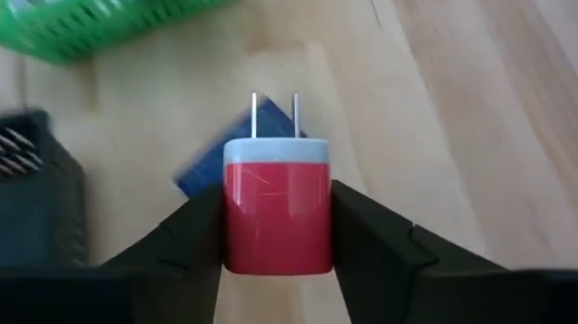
* **side offset the red-and-white plug adapter:** left: 2mm
* **fingertip distance (the dark blue block):** 63mm
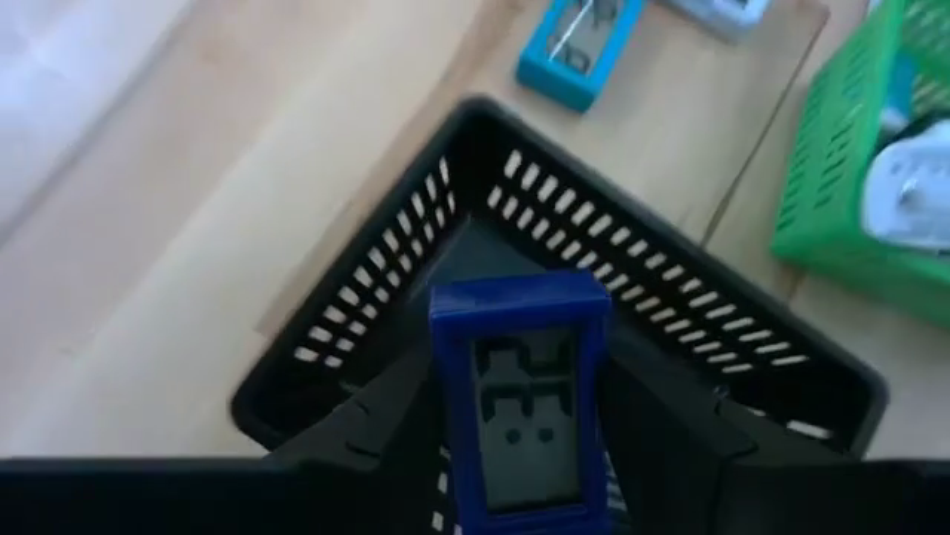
* **side offset the black ribbed tray at (371, 222):** left: 40mm
* **fingertip distance (the grey display at (520, 387)):** 15mm
